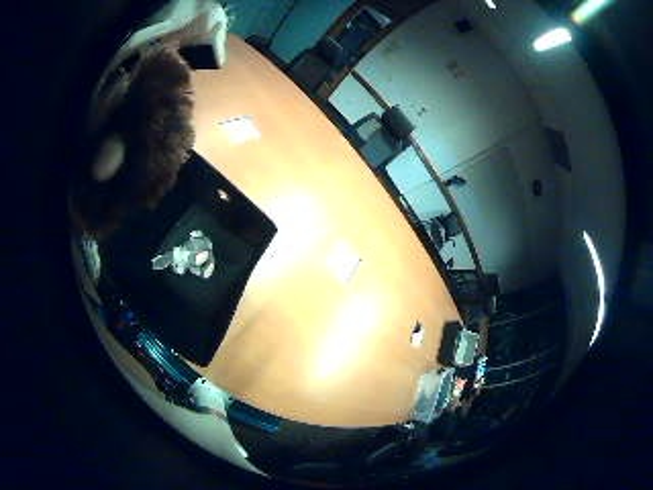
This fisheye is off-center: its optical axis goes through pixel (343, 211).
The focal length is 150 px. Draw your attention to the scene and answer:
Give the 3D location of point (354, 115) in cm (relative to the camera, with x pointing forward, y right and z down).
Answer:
(265.9, 20.1, -179.9)

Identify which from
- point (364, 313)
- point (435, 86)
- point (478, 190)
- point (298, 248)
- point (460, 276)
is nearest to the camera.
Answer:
point (298, 248)

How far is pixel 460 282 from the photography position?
97.25 inches

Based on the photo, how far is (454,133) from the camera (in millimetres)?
1910

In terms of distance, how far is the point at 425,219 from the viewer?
2882mm

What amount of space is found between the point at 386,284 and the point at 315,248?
48.3 cm

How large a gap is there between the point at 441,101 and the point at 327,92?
85.11 inches

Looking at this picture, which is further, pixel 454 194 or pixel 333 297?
pixel 454 194

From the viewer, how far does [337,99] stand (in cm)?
264.3

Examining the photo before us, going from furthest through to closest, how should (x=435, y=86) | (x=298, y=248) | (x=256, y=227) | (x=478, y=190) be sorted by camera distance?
(x=478, y=190), (x=435, y=86), (x=298, y=248), (x=256, y=227)

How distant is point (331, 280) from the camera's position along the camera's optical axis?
0.602 metres

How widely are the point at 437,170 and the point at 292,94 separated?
2.454 m

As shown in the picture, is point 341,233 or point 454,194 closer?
point 341,233

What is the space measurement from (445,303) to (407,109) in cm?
277.1

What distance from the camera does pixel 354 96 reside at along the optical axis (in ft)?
8.081

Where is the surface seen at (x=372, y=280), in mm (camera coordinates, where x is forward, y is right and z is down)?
(740, 150, 374)

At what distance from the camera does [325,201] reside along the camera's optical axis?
756 millimetres

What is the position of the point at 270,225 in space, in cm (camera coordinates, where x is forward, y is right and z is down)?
(27.8, -14.2, 3.3)

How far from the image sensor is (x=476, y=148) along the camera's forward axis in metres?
1.795

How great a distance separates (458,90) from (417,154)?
1273 millimetres

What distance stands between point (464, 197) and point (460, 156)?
73.2cm

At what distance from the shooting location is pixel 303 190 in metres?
0.696
